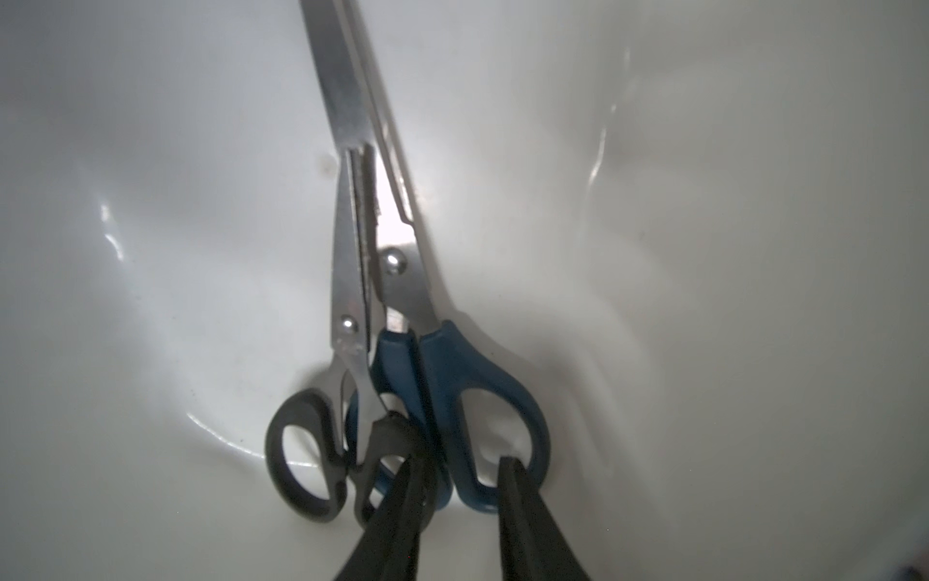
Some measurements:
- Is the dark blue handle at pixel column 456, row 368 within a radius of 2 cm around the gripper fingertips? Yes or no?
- no
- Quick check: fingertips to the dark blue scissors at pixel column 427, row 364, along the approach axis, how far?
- That'd be 1.2 cm.
